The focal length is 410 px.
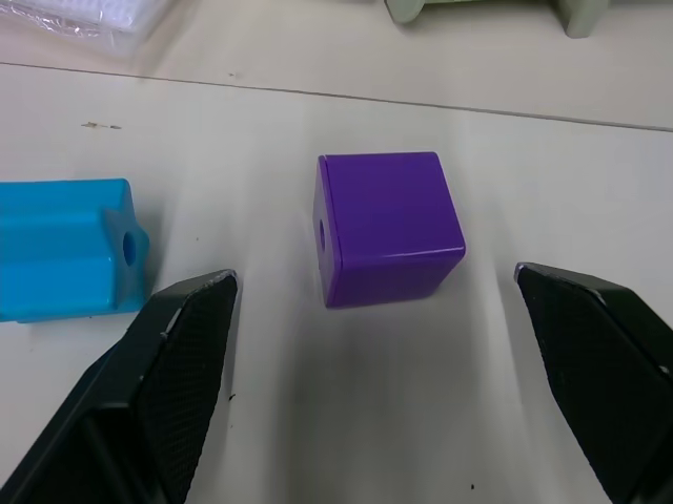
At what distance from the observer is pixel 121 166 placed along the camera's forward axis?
0.121 meters

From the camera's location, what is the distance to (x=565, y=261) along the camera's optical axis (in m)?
0.118

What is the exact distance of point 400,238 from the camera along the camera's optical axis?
8.6cm

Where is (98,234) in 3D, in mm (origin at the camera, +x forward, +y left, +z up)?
(82, 48, 3)

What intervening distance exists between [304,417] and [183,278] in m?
0.046

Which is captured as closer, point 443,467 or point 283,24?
point 443,467

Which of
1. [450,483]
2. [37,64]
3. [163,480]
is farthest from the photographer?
[37,64]

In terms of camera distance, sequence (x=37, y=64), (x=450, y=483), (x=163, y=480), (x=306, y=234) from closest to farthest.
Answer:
(x=163, y=480), (x=450, y=483), (x=306, y=234), (x=37, y=64)

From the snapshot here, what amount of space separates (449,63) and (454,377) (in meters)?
0.119

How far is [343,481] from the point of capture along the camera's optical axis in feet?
0.288

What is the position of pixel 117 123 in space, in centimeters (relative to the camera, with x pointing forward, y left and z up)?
(13.0, 7.1, 4.1)

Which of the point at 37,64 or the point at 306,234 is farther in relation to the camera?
the point at 37,64

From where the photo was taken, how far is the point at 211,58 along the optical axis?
149 mm

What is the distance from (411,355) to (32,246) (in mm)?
87

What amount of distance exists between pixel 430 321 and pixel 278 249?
45mm

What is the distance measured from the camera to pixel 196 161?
0.124 m

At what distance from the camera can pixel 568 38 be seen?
172 millimetres

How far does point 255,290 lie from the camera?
10.6cm

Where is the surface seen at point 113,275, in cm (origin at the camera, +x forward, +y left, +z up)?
(8.4, 4.6, -0.5)

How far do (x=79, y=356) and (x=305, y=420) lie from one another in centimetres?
5.5

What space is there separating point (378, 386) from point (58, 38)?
165mm

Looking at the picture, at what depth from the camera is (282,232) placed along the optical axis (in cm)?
11.5

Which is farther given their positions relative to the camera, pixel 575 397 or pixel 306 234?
pixel 306 234
